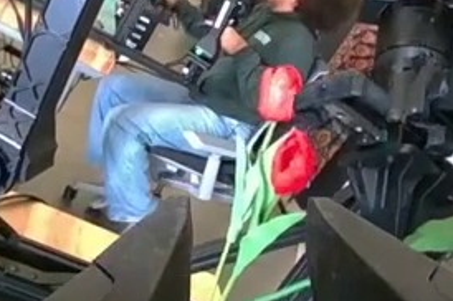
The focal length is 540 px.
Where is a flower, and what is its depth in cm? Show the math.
Pixel: (280, 78)
Opposite edges: (277, 121), (283, 67)
Size in the image = √((283 - 277)² + (121 - 67)²) = 54 px
True size ≈ 4.0 cm
Distance = focal length · true size / size in the image = 540 · 4.0 / 54 = 40.0 cm
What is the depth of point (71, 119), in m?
2.471
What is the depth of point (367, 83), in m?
0.327
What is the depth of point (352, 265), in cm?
8.0
